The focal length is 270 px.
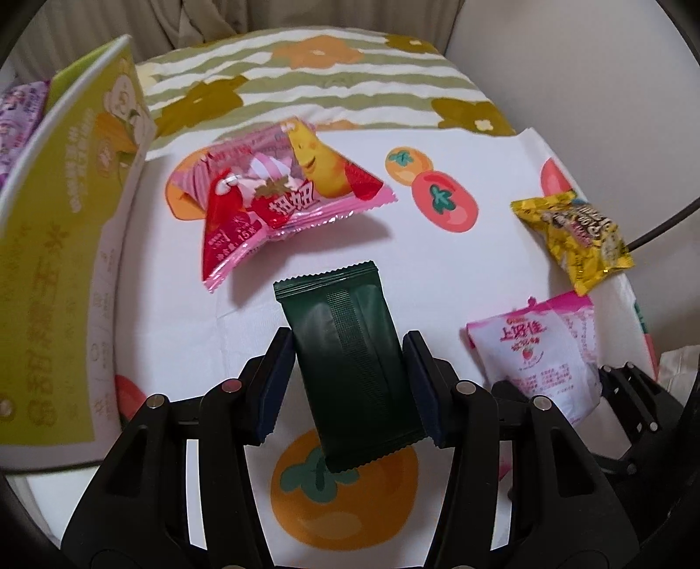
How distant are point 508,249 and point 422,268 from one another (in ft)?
0.264

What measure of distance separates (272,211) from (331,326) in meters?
0.071

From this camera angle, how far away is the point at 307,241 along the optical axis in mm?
178

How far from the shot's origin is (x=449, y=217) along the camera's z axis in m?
0.194

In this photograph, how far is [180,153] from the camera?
0.694 feet

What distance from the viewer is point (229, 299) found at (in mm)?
159

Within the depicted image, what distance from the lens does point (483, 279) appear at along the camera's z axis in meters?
0.174

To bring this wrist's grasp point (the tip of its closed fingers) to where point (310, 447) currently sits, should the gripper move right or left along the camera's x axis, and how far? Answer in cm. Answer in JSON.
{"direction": "left", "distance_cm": 2.2}

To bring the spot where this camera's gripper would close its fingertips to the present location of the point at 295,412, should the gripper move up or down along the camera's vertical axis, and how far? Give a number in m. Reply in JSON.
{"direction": "down", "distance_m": 0.045}

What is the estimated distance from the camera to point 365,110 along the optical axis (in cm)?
51.5

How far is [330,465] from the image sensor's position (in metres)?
0.092

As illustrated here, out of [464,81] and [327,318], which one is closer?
[327,318]

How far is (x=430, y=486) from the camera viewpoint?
0.118 metres

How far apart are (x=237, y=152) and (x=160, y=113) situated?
0.624m

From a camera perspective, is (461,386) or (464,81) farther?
(464,81)

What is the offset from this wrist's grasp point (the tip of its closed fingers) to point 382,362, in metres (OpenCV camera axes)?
(0.013, 0.003, -0.026)

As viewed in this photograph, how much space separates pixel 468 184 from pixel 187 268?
0.234 metres

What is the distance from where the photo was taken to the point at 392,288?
0.167m

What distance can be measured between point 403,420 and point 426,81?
0.810m

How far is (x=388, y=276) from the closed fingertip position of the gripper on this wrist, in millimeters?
56

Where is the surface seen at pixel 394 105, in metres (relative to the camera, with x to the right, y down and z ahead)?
(0.101, -0.379, 0.534)

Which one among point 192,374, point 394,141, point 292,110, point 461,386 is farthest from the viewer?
point 292,110

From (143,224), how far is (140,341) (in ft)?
0.325

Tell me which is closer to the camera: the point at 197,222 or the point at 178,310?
the point at 178,310

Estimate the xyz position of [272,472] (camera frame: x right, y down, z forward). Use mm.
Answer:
(-44, 115, 116)

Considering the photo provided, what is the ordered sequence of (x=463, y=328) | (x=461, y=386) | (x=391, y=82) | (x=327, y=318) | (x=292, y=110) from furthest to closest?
(x=391, y=82)
(x=292, y=110)
(x=463, y=328)
(x=327, y=318)
(x=461, y=386)

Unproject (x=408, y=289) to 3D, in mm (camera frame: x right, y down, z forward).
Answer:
(37, 12, 168)
